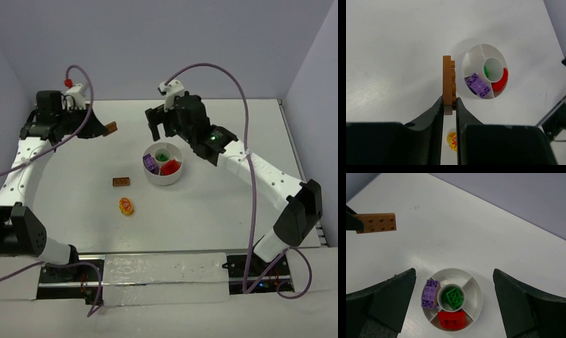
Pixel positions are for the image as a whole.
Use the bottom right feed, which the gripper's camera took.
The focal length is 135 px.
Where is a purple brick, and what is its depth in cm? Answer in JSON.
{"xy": [430, 293], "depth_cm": 31.5}
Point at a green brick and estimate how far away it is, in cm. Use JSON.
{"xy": [453, 296], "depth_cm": 34.0}
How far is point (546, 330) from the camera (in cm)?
6.3
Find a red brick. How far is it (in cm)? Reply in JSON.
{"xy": [452, 319], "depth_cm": 28.6}
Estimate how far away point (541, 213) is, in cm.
45.4
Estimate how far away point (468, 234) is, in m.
0.490
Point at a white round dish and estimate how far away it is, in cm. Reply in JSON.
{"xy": [478, 286], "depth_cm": 33.9}
